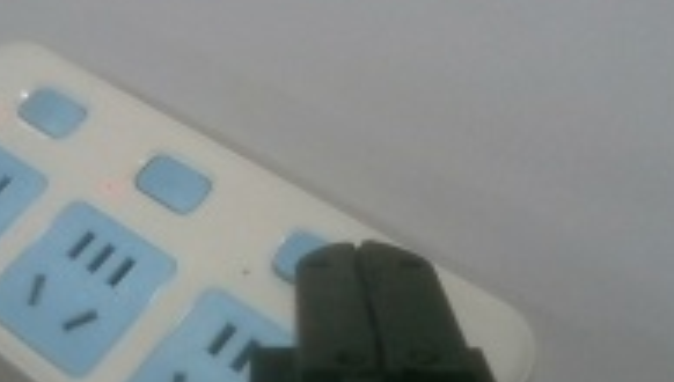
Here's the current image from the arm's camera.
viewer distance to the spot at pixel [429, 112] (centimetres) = 22.8
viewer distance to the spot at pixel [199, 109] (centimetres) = 23.1
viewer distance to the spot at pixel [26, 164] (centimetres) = 18.5
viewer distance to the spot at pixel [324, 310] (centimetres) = 9.5
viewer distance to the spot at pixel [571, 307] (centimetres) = 19.3
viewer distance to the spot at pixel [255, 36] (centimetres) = 24.7
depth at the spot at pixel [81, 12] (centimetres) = 25.6
